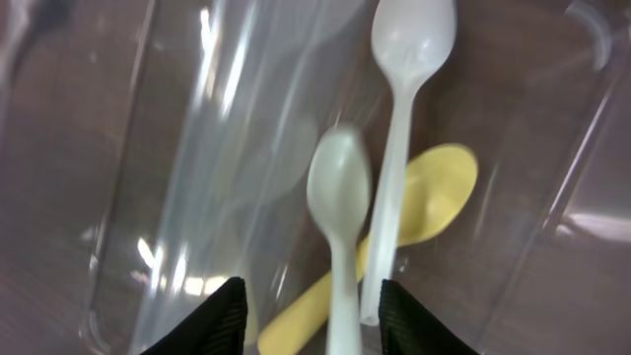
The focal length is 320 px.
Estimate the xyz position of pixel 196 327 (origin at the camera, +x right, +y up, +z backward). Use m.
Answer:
(-0.023, -0.030, -0.063)

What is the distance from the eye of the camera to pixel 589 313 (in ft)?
0.49

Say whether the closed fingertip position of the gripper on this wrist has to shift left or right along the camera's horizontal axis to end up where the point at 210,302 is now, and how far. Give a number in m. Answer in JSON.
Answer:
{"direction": "left", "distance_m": 0.024}

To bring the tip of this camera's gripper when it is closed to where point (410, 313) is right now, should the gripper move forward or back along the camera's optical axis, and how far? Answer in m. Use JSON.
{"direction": "back", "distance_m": 0.024}

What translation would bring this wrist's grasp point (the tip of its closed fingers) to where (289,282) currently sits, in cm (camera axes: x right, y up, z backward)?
(-1.3, -2.7, -9.3)

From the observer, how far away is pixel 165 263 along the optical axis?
0.21 meters

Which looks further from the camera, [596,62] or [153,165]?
[153,165]

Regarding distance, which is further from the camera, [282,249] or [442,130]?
[282,249]

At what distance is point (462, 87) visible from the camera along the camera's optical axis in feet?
0.51

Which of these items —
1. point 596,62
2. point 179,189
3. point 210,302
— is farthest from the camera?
point 179,189

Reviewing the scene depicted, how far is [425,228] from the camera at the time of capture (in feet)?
0.47

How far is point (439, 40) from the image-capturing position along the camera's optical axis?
0.14 metres

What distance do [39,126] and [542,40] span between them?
1.029 ft

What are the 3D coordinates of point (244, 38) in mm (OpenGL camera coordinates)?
(-39, 78, -182)

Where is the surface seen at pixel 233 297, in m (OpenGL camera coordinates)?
(-0.020, -0.030, -0.080)

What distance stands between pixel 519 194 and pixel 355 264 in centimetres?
8.6

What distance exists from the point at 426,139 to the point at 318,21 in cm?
8.4

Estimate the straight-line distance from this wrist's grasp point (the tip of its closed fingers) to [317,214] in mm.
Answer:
68

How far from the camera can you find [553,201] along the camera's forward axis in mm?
150

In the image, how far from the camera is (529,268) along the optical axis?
6.12 inches

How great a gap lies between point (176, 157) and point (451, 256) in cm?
16.9

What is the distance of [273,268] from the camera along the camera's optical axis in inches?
7.46

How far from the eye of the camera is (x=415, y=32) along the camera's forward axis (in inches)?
5.58

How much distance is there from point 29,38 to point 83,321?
206 mm

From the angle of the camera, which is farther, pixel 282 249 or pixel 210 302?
pixel 282 249

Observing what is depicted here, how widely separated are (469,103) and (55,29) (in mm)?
268

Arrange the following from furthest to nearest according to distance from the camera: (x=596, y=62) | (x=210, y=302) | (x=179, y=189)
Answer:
(x=179, y=189)
(x=596, y=62)
(x=210, y=302)
